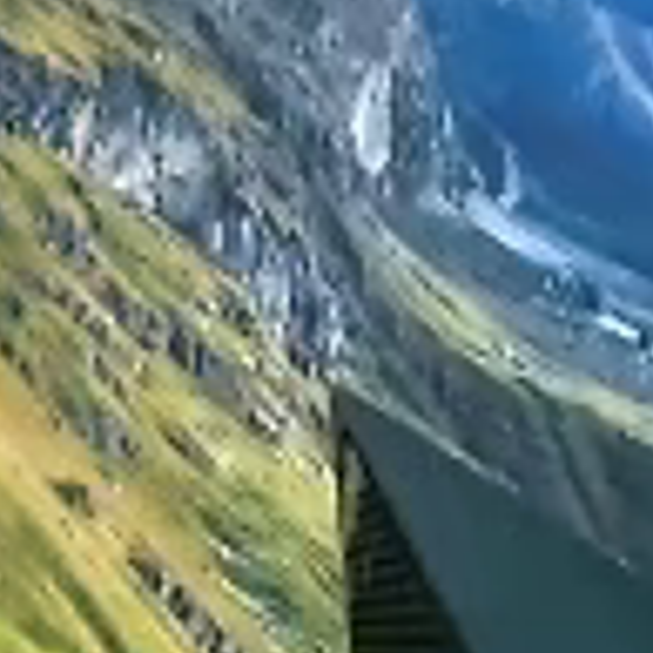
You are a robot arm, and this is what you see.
What depth does the camera see point (x=514, y=299) at, in centimetres?
Answer: Approximately 59 centimetres
What depth does the camera see point (x=212, y=609) at, in centimetres?
Answer: Approximately 57 centimetres
Looking at this photo, what's the depth of point (x=326, y=541), in centimetres?
Answer: Approximately 57 centimetres
What's the z-distance of point (x=212, y=198) from the camera, in centimetres?
Answer: Approximately 62 centimetres
Tell me the distance between point (x=514, y=299) and point (x=306, y=400). I need it in centimetres.
Answer: Approximately 9 centimetres
Report the point-to-point distance between point (x=212, y=198) and point (x=541, y=461). I need it in centimetres.
Answer: Approximately 16 centimetres
how far away is point (x=541, y=461) from the camera in this shot
I need it in centimetres.
Answer: Approximately 57 centimetres
How far back from the lens is point (x=306, y=400), in centimetres?
Answer: Approximately 59 centimetres
